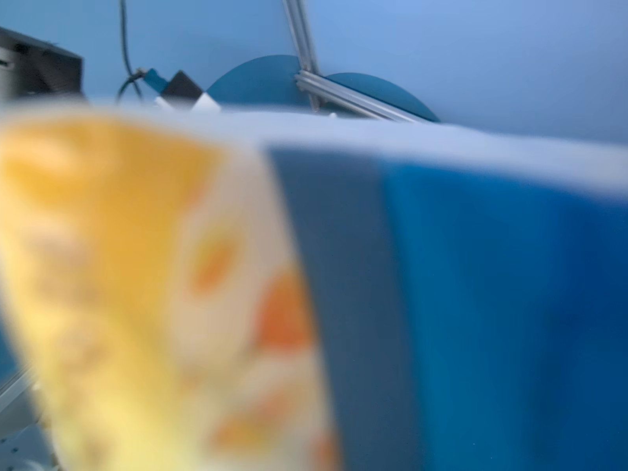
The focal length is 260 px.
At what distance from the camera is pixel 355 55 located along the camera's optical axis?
1.855 feet

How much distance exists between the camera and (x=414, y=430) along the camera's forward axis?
0.126m

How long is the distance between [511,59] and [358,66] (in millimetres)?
308

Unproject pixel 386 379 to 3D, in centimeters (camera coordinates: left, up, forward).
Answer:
(-2.4, -4.5, 8.9)

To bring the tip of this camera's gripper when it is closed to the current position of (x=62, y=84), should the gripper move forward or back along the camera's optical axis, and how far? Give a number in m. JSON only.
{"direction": "forward", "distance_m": 0.101}

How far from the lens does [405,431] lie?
6.3 cm

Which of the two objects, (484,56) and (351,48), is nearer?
(484,56)

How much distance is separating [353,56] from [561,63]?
0.376 m

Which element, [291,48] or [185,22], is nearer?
[185,22]

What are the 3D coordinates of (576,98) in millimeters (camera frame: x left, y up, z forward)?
(-352, 171, 340)

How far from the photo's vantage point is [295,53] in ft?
2.117

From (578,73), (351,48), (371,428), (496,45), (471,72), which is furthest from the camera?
(351,48)

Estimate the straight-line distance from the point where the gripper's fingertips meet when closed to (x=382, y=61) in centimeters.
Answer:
59.2

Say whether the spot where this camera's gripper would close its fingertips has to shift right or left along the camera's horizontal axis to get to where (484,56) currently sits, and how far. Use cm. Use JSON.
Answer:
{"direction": "right", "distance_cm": 25.7}

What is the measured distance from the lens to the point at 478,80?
41.7 centimetres

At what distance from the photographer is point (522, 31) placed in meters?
0.334

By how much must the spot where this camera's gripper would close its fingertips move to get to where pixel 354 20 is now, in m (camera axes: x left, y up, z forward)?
(-0.078, 0.447, 0.415)

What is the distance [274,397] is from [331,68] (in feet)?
2.338

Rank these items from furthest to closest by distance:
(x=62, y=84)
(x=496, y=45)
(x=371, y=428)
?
(x=496, y=45)
(x=62, y=84)
(x=371, y=428)

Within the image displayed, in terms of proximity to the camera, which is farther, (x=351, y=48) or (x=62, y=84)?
(x=351, y=48)

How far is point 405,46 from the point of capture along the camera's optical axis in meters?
0.473

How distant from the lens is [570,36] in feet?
0.996

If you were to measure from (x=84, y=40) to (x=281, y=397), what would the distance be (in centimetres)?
66.5

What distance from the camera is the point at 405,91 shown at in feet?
1.767

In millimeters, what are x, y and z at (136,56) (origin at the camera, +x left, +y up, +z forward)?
(327, 307, 484)

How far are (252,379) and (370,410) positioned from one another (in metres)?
0.067

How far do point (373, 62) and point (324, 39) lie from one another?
139 mm
